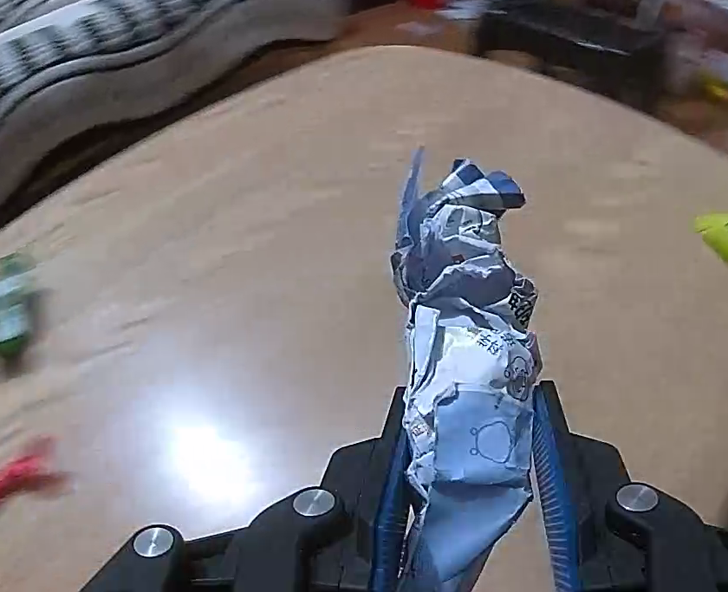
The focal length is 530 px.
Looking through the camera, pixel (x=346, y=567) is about 7.2 centimetres away.
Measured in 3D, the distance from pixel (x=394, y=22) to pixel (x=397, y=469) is 210.7 centimetres.
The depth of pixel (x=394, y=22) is 189.0 centimetres.
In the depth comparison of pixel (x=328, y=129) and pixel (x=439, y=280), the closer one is pixel (x=439, y=280).
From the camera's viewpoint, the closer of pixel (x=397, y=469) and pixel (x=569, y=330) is pixel (x=397, y=469).
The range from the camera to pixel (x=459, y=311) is 12.1 centimetres.
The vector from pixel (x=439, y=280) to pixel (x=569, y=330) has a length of 17.9 centimetres.
